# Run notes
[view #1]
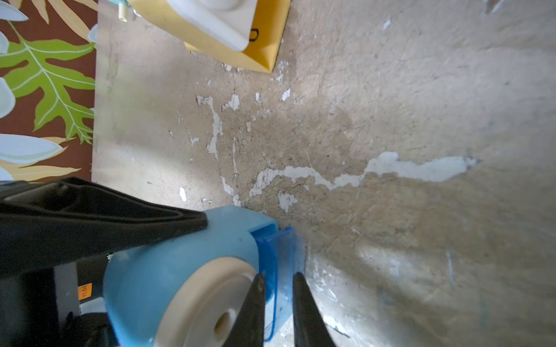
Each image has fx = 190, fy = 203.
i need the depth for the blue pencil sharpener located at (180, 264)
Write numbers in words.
eight centimetres
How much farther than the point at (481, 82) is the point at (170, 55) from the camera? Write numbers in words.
sixteen centimetres
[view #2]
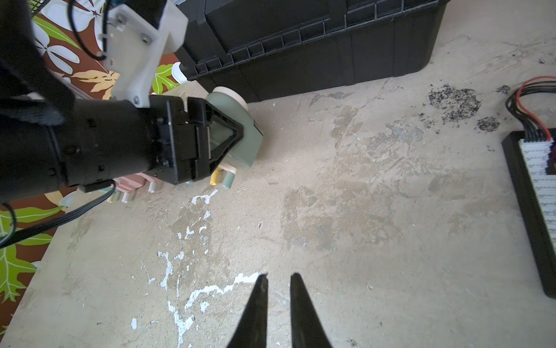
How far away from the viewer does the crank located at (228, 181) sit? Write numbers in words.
twenty-eight centimetres
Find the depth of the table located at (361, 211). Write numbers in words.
twenty-four centimetres
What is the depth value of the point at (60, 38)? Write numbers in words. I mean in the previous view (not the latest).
forty-six centimetres
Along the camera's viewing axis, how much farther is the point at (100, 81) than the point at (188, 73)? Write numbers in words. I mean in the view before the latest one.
twenty-three centimetres
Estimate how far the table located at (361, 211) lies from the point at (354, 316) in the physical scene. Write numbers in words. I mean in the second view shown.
eleven centimetres
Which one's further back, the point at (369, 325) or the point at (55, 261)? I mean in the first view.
the point at (369, 325)
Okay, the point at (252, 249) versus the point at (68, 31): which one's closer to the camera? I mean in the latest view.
the point at (252, 249)
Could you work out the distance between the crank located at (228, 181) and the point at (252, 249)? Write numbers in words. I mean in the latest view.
ten centimetres
